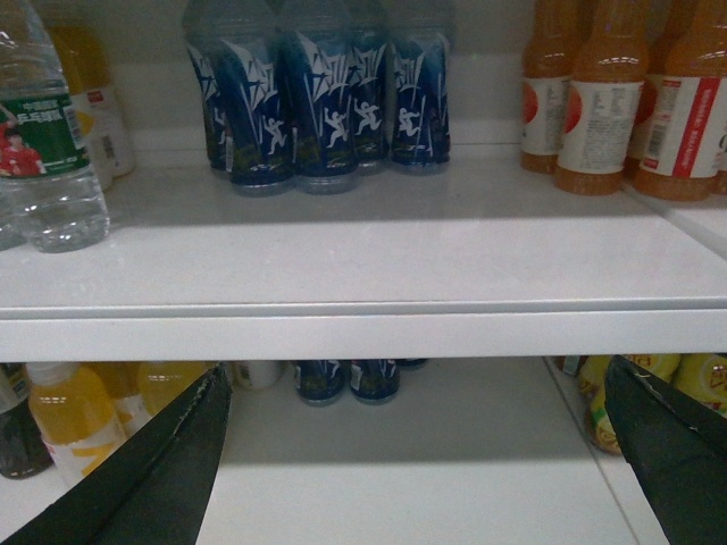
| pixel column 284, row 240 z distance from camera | 15.2 in |
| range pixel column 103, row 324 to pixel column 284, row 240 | 5.9 in |
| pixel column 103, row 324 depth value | 11.5 in |
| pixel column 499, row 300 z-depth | 11.7 in |
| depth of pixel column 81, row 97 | 18.3 in |
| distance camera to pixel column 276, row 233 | 15.7 in |
